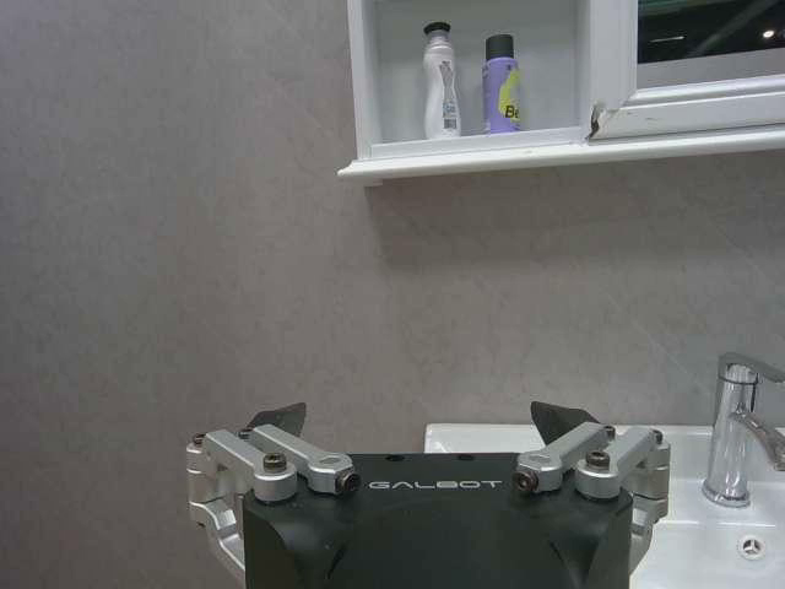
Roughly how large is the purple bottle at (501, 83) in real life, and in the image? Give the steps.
True size: about 11.7 cm
Edge pixels: (501, 34), (501, 131)
Apparent size = 131 - 34 = 97 px
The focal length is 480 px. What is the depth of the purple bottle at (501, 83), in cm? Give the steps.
Depth = focal length * true size / apparent size = 480 * 11.7 / 97 = 57.9 cm
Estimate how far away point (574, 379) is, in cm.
68.8
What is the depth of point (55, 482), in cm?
90.3
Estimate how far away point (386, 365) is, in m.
0.73
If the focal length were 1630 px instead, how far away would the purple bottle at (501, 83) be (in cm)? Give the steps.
Depth = focal length * true size / apparent size = 1630 * 11.7 / 97 = 196.6 cm
